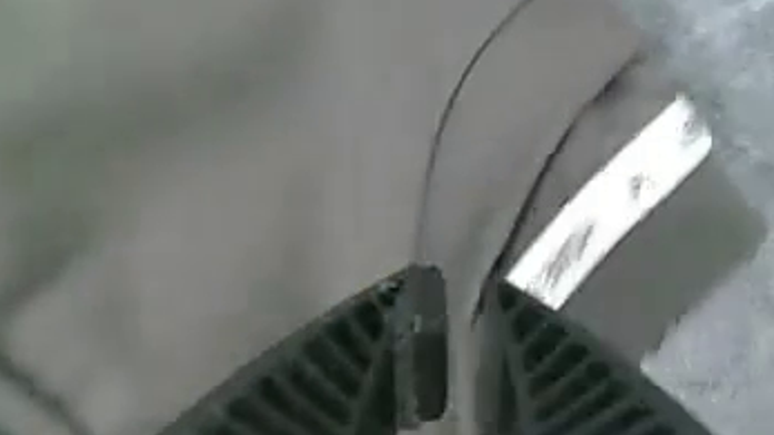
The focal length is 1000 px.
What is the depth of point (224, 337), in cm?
19.9
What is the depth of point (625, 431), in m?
0.103
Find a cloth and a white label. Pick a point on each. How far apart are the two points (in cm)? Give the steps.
Cloth: pixel (166, 47), depth ≈ 18.7 cm
White label: pixel (610, 192), depth ≈ 19.1 cm
Gap across the image ≈ 8.7 cm
Depth gap = 19.1 − 18.7 = 0.4 cm
Straight-line distance = √(gap across the image² + depth gap²) = √(8.7² + 0.4²) = 8.7 cm
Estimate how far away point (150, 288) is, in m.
0.195
